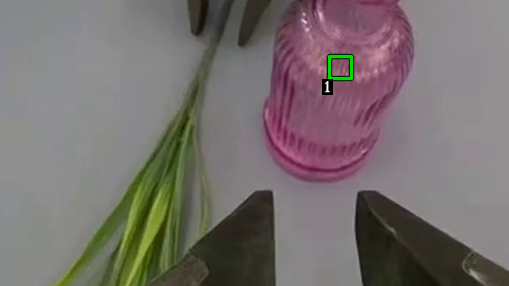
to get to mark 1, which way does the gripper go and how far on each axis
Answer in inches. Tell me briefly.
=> Go 0.7 inches to the right, 0.5 inches up and 3.9 inches forward.
